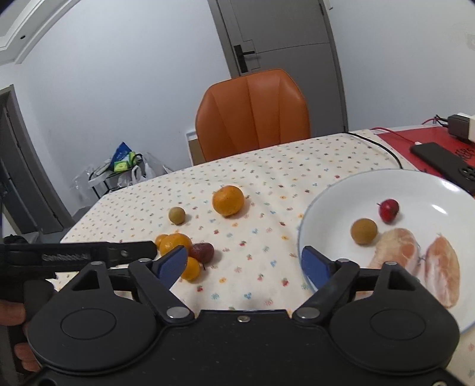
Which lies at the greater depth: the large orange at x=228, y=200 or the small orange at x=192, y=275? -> The large orange.
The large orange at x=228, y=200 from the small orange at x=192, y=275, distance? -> About 11.3 centimetres.
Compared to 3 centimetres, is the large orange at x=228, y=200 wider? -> Yes.
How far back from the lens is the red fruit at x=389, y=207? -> About 19.7 centimetres.
